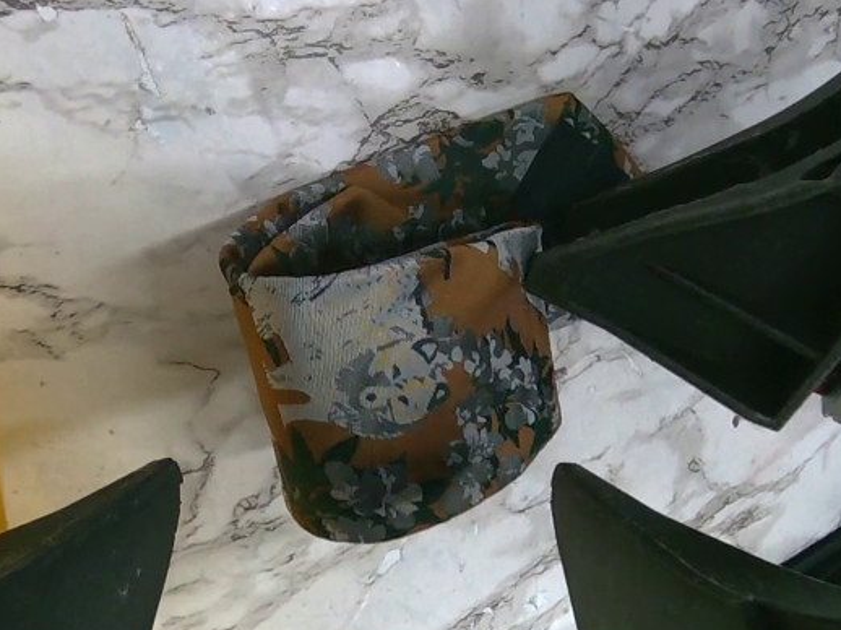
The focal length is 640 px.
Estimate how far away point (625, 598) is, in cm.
10.2
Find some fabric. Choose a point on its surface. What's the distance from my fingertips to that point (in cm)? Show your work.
Where the fingertips would meet: at (364, 476), depth ≈ 14.9 cm
Fabric: at (396, 338), depth ≈ 14.4 cm
Forward = object depth - fingertip depth = 14.4 - 14.9 = -0.5 cm
Right of the fingertips ≈ 0.8 cm
Down from the fingertips ≈ -3.2 cm
Distance = √(forward² + right² + down²) = √((-0.5)² + 0.8² + (-3.2)²) = 3.3 cm
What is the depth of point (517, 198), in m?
0.203
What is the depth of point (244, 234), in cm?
16.4
